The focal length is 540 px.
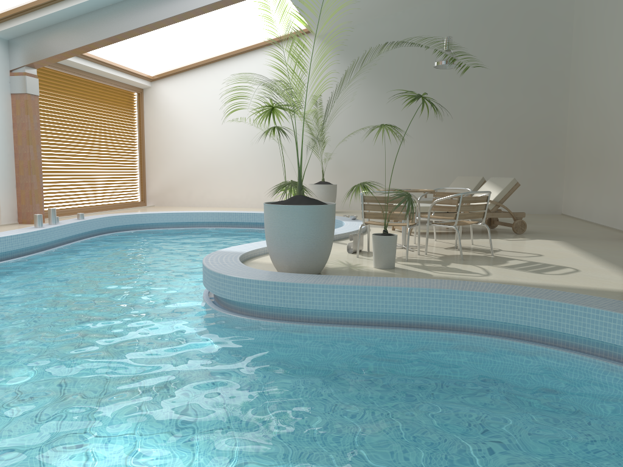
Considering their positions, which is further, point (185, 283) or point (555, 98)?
point (555, 98)

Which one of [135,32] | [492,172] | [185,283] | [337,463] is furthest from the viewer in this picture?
[492,172]

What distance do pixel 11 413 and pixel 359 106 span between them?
11252 millimetres

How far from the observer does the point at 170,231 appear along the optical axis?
414 inches

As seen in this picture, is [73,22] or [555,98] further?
[555,98]

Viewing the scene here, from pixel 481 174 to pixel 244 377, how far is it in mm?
10577

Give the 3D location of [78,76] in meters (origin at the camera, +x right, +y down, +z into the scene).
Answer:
(-4.88, -3.29, 11.28)

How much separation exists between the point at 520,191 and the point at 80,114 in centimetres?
998

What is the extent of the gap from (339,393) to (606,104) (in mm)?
8993

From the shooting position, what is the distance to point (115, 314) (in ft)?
14.7

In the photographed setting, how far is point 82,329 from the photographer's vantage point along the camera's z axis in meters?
4.04

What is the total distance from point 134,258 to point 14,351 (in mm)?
3864

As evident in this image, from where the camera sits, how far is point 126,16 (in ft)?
27.9

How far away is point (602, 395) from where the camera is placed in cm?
291

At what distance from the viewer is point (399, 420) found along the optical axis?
2601 mm

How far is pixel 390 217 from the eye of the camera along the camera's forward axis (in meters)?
5.82

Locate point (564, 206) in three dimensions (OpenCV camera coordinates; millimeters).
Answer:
(5676, -608, 12114)

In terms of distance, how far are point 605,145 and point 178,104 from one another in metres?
9.69

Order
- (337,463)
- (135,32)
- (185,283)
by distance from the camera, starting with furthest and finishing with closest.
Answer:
(135,32), (185,283), (337,463)

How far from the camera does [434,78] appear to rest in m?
12.5

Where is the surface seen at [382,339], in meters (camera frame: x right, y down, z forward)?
(0.51, 0.76, 3.87)

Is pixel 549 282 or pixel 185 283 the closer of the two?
pixel 549 282

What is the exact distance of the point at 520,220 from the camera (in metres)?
8.23
